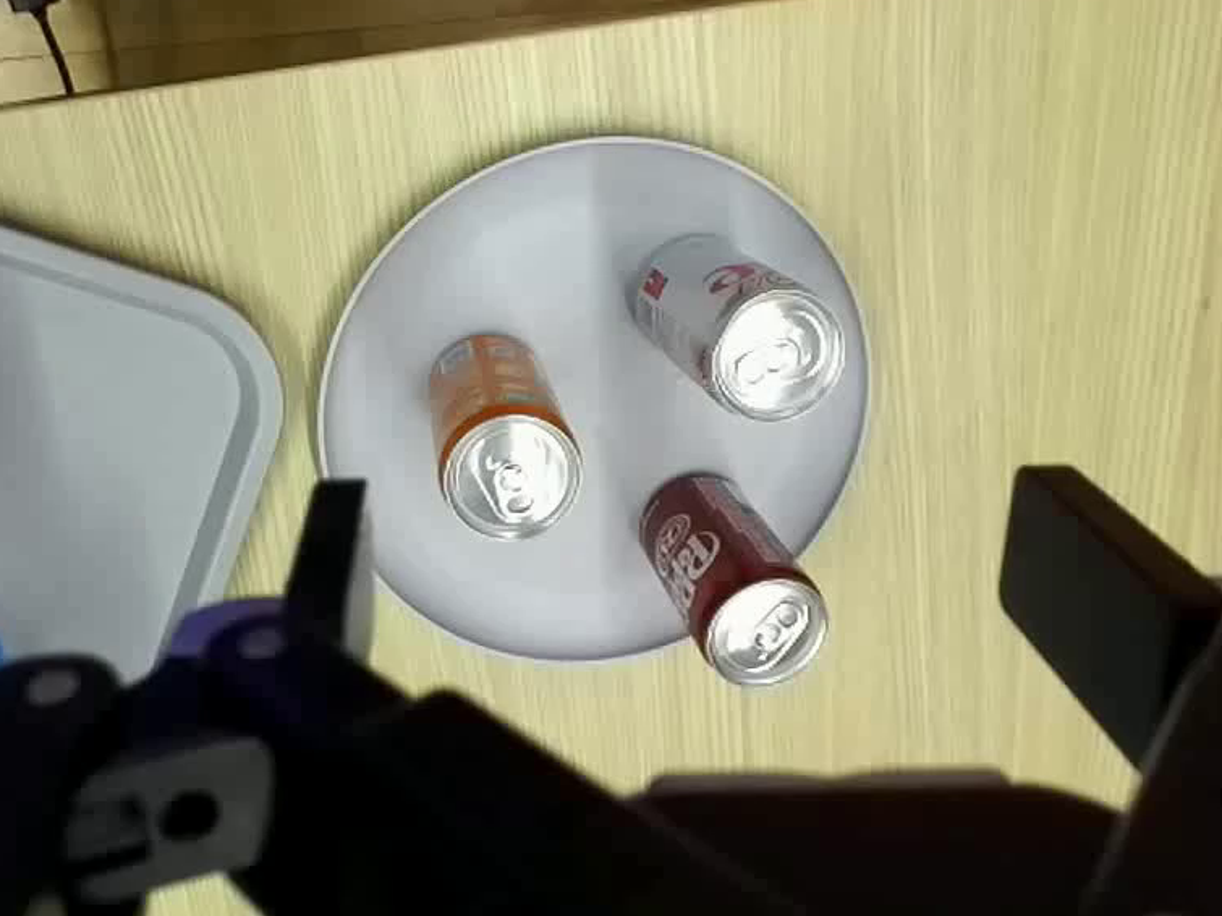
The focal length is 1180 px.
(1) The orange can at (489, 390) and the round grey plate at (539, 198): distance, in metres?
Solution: Straight line: 0.104 m.
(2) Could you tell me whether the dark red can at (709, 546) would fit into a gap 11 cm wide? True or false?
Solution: True
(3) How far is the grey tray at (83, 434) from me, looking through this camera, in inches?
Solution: It's about 21.3 in away.
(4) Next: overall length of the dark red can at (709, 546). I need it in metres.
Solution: That's around 0.110 m.
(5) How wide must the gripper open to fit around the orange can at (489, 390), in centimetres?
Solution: 5.2 cm
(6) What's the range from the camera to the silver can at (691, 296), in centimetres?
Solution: 48.7 cm, roughly.
